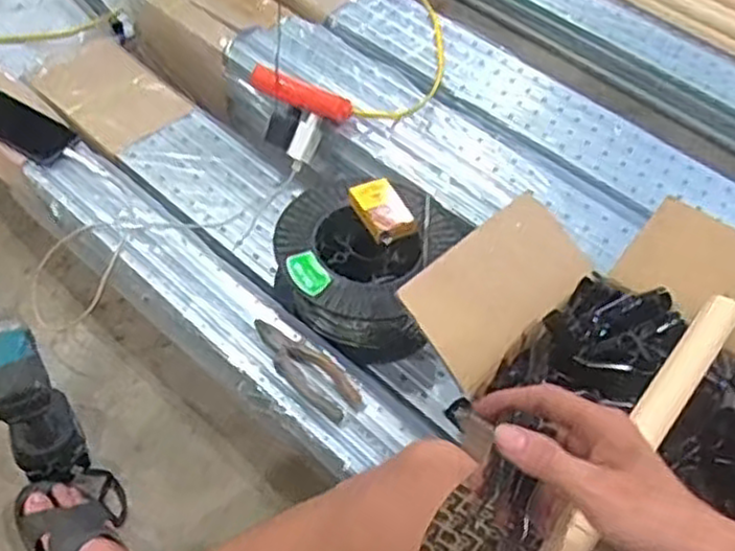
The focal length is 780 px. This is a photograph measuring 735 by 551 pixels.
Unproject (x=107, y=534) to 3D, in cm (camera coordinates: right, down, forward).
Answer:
(-29.7, 29.5, 86.3)

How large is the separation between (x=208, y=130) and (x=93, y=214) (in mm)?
289

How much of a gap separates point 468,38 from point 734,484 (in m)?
0.959

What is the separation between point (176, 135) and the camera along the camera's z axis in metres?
1.244

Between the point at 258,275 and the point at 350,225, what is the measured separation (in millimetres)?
154

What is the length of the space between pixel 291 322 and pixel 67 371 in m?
0.333

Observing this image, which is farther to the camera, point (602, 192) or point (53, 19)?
point (53, 19)

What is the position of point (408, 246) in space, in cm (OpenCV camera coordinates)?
(5.4, -3.8, 103.3)

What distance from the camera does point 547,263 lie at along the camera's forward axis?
0.927m

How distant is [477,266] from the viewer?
0.876 metres

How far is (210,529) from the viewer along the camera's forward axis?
93.2 cm

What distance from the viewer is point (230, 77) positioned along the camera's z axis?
1.278m

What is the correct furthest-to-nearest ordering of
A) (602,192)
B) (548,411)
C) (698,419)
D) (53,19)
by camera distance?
(53,19) → (602,192) → (698,419) → (548,411)

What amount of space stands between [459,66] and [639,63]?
35.4 cm

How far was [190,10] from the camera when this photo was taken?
4.315ft

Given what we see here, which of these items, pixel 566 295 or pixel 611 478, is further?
pixel 566 295

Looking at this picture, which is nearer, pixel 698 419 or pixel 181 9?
pixel 698 419

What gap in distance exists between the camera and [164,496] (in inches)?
37.46

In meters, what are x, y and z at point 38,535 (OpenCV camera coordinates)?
(-0.363, 0.287, 0.834)

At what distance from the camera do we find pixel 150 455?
3.241ft

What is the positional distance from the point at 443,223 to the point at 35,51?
2.752 feet

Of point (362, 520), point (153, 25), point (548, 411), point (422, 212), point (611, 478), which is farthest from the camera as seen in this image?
point (153, 25)

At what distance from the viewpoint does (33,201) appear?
1096 millimetres
